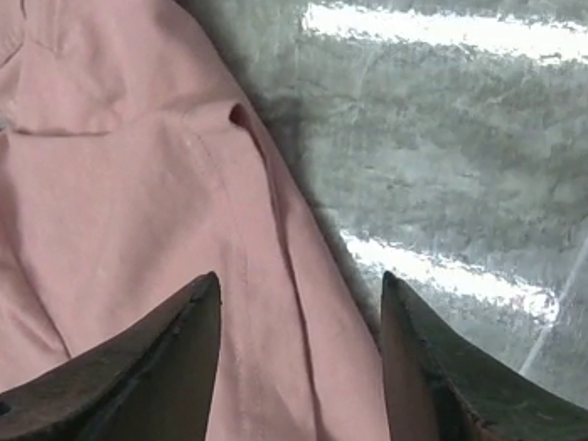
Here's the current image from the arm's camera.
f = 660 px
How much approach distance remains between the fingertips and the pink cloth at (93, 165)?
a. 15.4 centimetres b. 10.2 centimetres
b
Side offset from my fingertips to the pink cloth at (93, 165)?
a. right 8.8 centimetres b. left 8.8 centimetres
b
